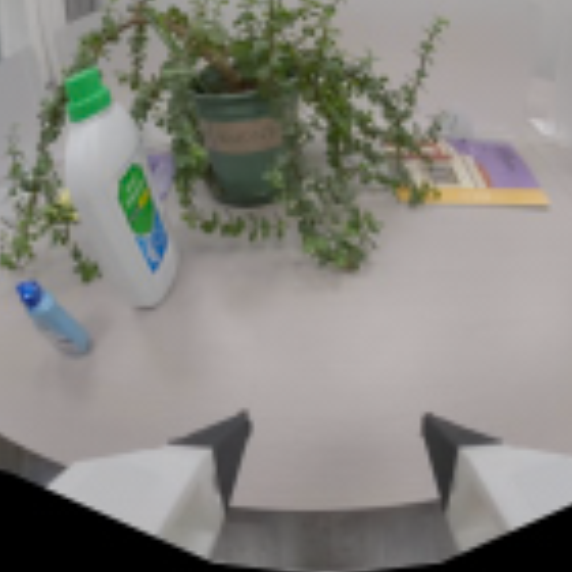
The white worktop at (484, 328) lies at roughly 33.1 centimetres from the camera.
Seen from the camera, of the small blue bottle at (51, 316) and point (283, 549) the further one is point (283, 549).
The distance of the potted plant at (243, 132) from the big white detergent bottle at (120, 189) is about 17.0 centimetres.
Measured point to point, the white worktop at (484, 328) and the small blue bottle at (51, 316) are 44.5 centimetres apart.
